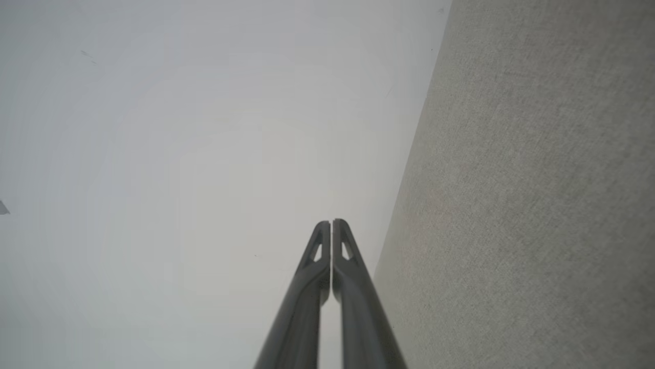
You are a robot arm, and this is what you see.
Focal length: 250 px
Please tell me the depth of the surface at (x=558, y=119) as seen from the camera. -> In camera coordinates, the surface at (x=558, y=119) has a depth of 0.150 metres.
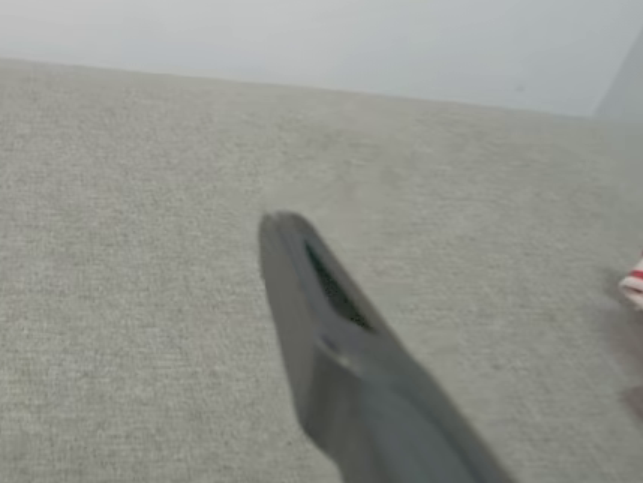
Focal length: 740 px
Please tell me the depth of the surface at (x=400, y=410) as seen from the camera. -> In camera coordinates, the surface at (x=400, y=410) has a depth of 0.079 metres.
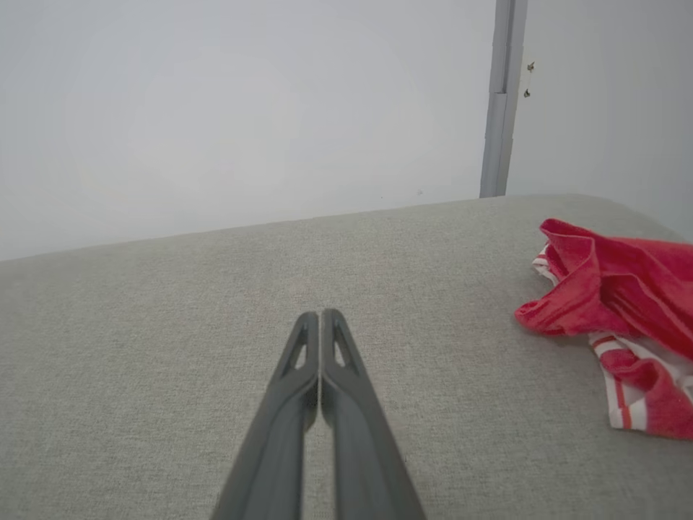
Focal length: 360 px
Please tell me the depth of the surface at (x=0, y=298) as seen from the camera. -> In camera coordinates, the surface at (x=0, y=298) has a depth of 0.364 metres.
